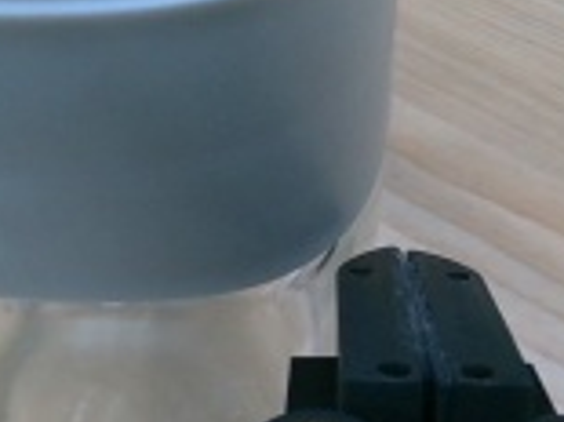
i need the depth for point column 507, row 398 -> Point column 507, row 398 sits about 75 millimetres away.
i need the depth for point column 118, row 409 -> Point column 118, row 409 sits about 154 millimetres away.
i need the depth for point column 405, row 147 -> Point column 405, row 147 sits about 208 millimetres away.
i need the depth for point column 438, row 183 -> Point column 438, row 183 sits about 199 millimetres away.
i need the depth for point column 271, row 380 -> Point column 271, row 380 sits about 160 millimetres away.
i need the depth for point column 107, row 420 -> Point column 107, row 420 sits about 152 millimetres away.
